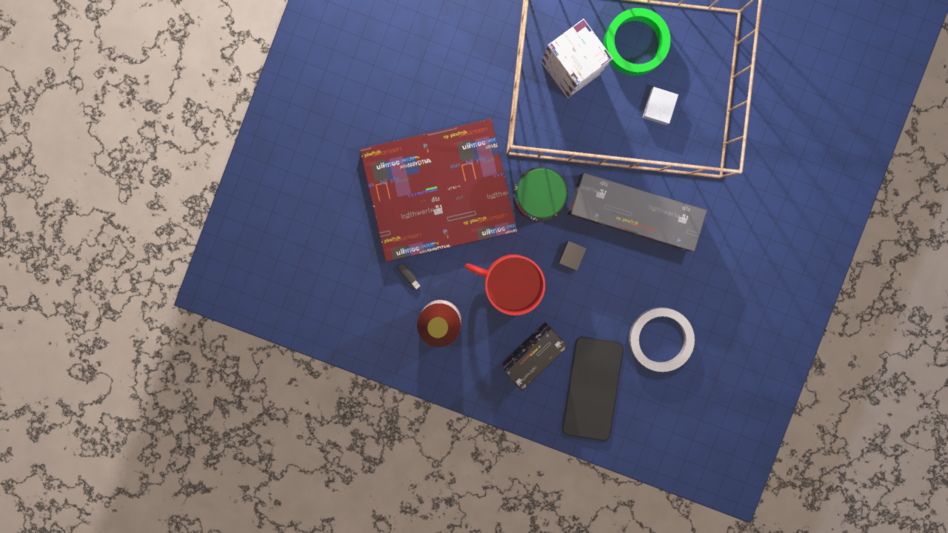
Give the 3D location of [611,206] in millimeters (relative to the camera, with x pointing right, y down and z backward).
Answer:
(213, -94, -2132)

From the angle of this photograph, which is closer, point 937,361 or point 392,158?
point 392,158

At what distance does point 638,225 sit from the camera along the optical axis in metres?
2.133

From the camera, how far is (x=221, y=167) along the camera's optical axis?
2814mm

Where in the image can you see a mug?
(512, 283)

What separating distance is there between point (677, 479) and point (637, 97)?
0.620 metres

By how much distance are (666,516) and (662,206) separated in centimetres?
93.2

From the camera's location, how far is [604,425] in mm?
2210

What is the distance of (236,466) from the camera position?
282.7cm

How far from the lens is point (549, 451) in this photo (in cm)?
282.7

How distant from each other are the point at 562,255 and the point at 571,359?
170 millimetres

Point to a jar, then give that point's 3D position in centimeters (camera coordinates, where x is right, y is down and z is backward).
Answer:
[540,194], at (10.1, -11.0, -209.4)

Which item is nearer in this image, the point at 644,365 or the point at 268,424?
the point at 644,365

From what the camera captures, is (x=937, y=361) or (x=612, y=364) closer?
(x=612, y=364)

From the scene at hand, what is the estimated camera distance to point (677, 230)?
6.998 ft

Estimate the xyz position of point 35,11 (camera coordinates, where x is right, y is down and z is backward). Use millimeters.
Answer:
(-895, -521, -2806)

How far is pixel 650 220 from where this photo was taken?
2133 mm

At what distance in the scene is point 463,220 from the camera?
7.182 ft

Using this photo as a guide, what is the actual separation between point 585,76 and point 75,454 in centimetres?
144.2
